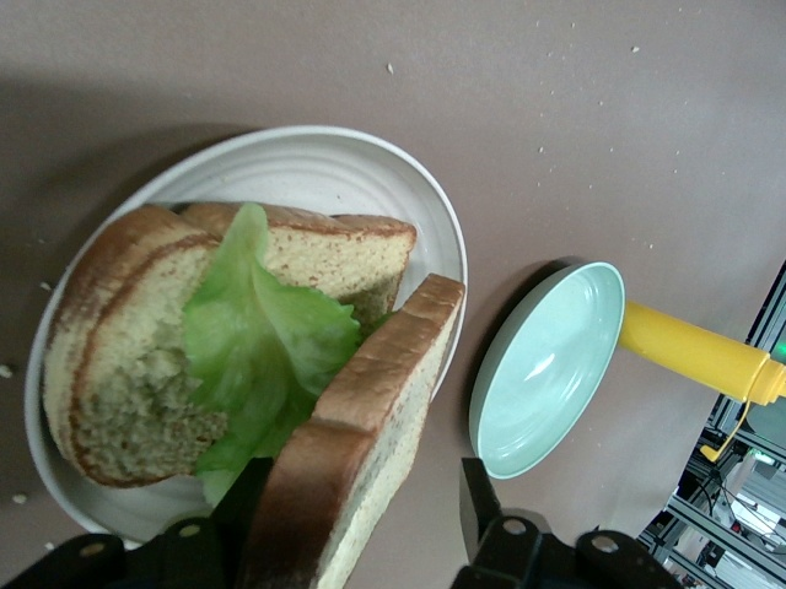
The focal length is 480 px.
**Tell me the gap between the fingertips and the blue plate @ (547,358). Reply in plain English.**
The blue plate is 0.304 meters away.

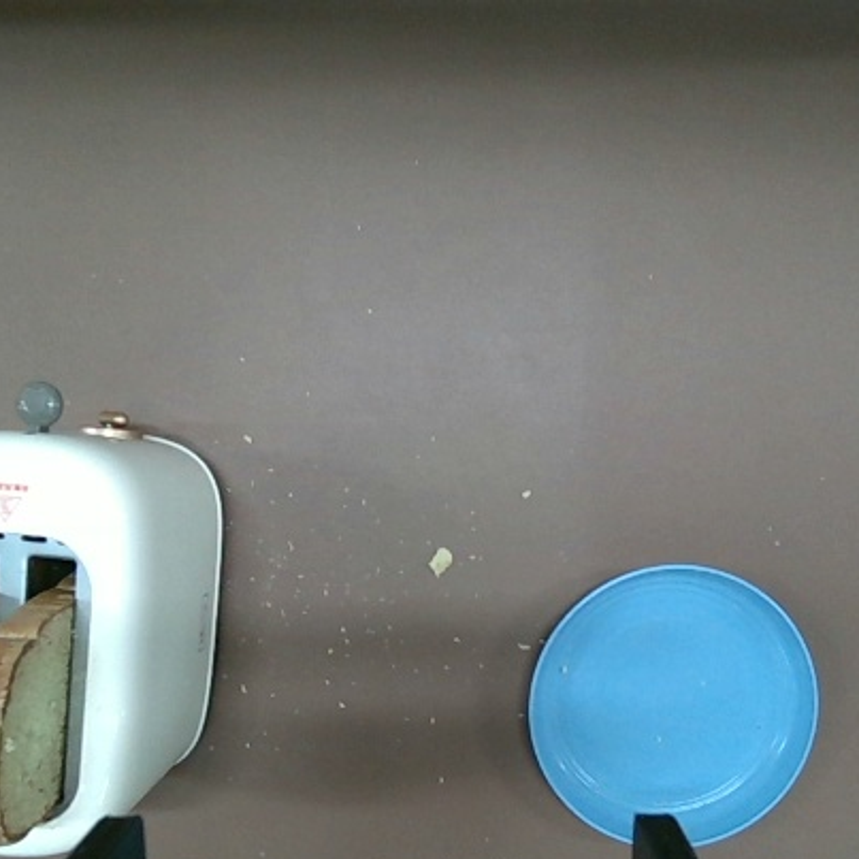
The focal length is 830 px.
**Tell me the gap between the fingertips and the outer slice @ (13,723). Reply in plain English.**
The outer slice @ (13,723) is 0.273 meters away.

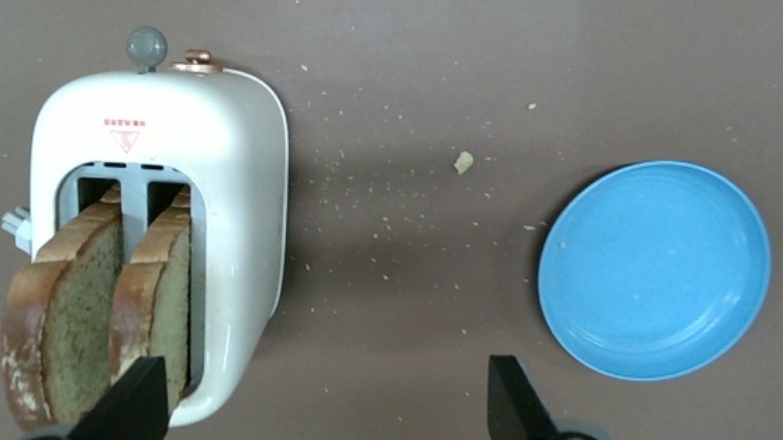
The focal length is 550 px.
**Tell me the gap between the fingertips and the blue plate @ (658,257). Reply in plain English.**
The blue plate is 0.418 meters away.

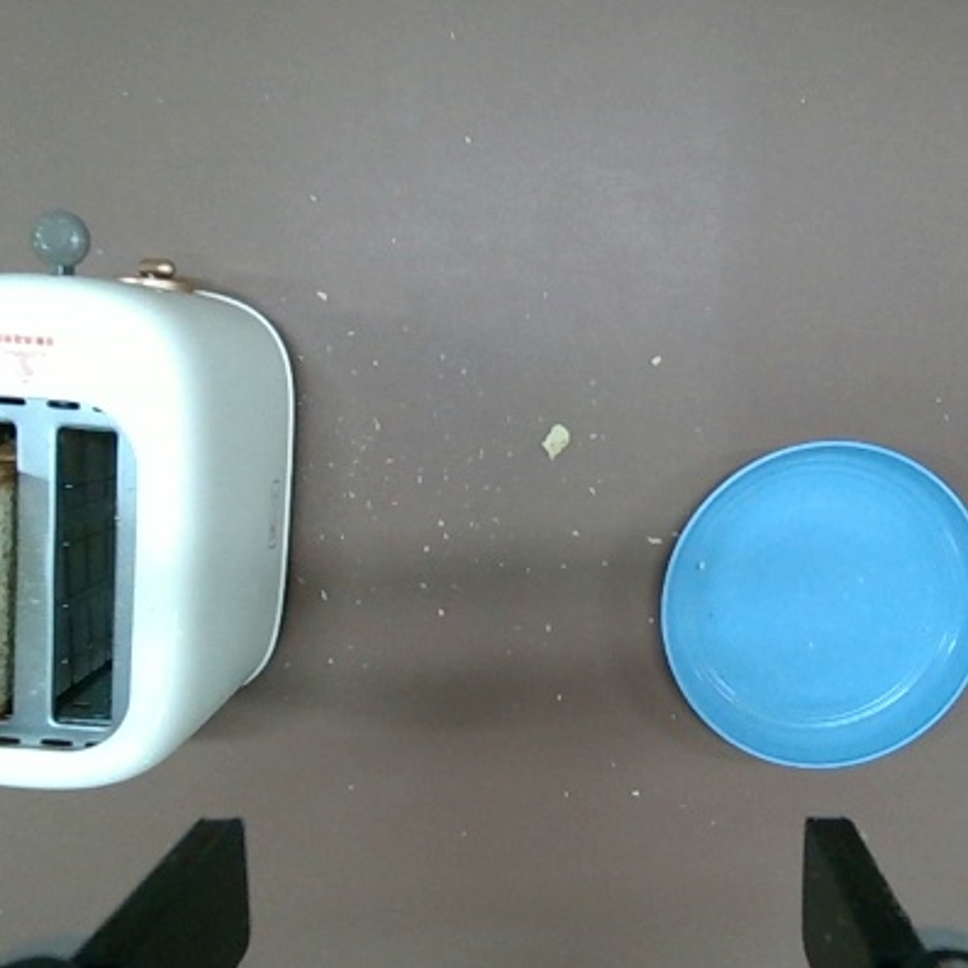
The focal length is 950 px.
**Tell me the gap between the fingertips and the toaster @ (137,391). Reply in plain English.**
The toaster is 0.302 meters away.

